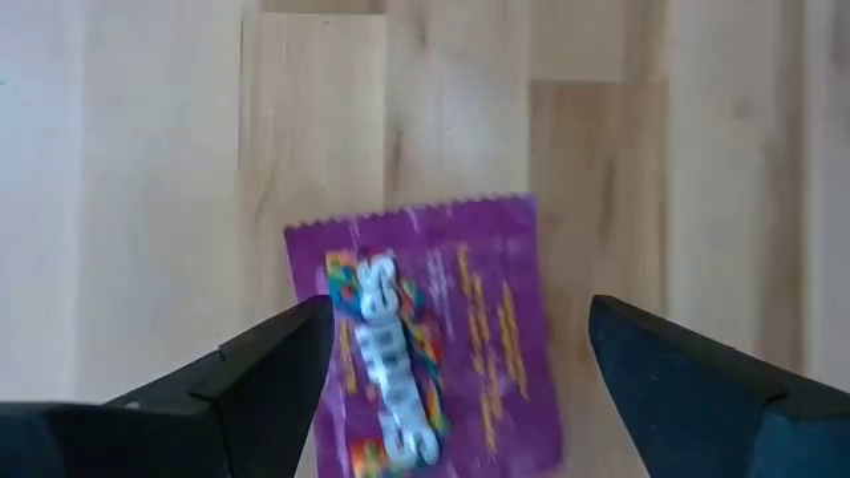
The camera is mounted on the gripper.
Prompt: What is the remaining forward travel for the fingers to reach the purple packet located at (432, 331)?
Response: 0.9 cm

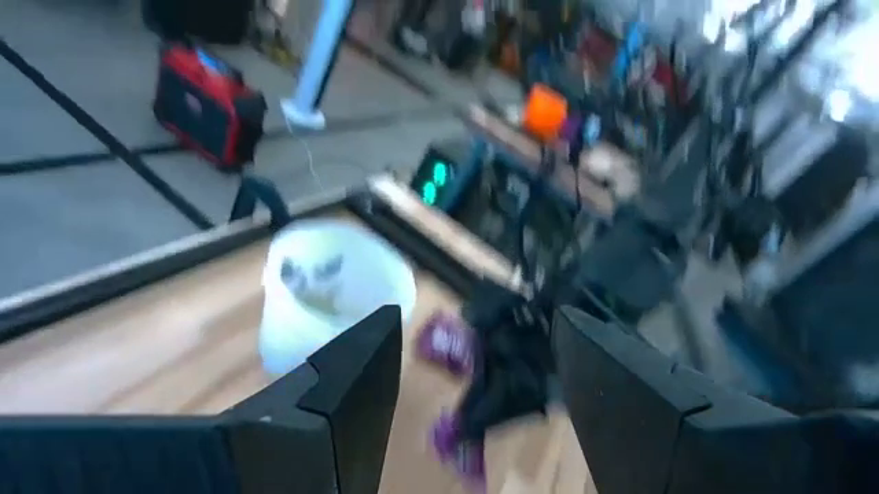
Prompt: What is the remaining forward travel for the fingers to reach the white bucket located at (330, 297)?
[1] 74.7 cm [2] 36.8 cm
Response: [2]

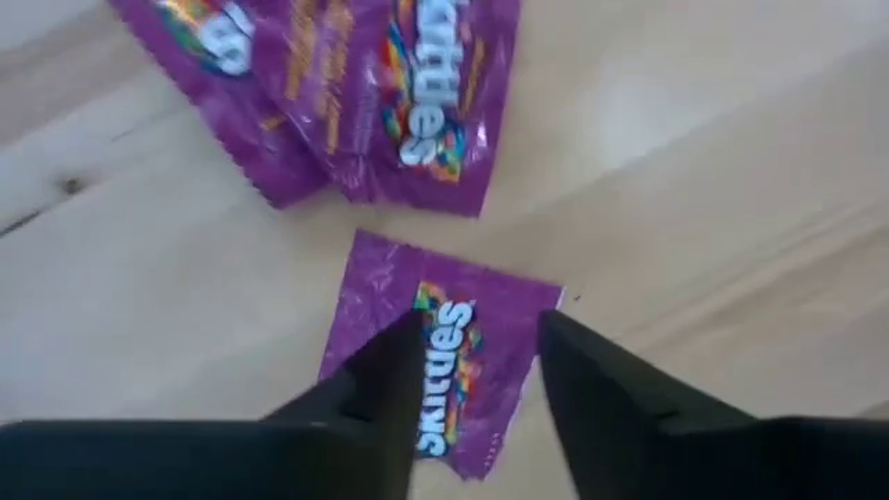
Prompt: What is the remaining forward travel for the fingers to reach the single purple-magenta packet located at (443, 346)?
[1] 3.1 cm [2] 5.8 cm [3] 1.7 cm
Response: [1]

